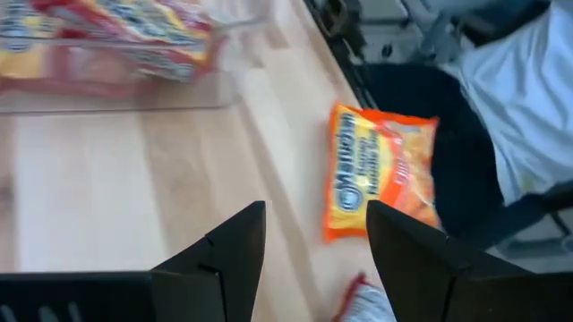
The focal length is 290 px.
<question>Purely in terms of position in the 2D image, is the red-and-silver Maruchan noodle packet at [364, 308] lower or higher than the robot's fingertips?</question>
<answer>Lower</answer>
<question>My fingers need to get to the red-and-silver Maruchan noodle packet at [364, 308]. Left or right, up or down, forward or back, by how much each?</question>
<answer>Right 48 millimetres / down 125 millimetres / forward 74 millimetres</answer>
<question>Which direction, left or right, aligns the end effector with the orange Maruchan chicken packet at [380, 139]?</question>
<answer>Right</answer>
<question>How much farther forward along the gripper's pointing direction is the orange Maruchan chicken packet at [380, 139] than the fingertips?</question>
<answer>167 millimetres</answer>
